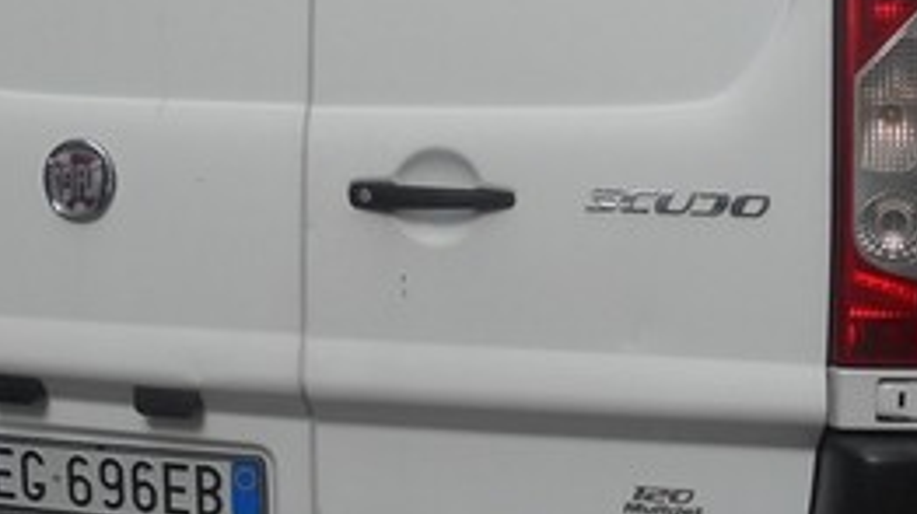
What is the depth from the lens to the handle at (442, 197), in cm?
227.0
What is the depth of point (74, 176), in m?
2.427
